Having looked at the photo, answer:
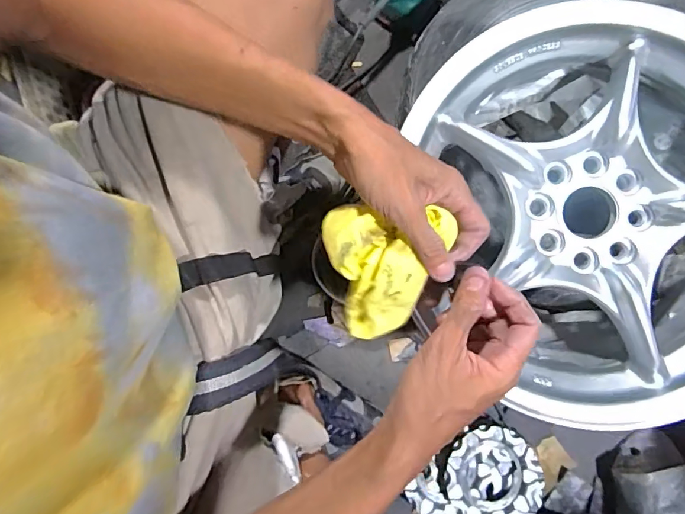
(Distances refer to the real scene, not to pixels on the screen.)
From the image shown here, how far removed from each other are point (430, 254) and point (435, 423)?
0.12 meters

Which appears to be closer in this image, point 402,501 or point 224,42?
point 224,42

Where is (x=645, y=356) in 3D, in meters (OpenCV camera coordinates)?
(0.303, 0.099, 0.426)

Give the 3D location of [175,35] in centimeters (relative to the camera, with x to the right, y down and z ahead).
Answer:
(-10.9, -14.8, 30.4)

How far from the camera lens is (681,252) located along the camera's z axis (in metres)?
0.54

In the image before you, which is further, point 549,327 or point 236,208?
point 549,327

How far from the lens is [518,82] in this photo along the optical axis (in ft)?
1.55

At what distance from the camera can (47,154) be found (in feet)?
0.93

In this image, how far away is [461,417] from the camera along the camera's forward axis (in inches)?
12.61

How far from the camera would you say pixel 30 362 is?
9.06 inches

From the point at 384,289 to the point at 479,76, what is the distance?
0.26m

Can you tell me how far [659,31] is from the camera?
1.286 ft

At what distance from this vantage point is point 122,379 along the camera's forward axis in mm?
295

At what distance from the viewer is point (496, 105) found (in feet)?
1.64

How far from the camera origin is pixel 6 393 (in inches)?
8.61

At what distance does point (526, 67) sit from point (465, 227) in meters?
0.24

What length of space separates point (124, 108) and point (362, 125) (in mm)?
242

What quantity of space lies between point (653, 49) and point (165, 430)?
1.800ft

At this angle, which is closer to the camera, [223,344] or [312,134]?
[312,134]

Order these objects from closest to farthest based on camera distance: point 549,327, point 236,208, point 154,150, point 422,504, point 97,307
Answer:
point 97,307 < point 154,150 < point 236,208 < point 549,327 < point 422,504

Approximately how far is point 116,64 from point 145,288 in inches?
6.14

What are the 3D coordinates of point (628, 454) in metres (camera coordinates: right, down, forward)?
(0.445, 0.304, 0.680)

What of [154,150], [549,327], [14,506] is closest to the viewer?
[14,506]
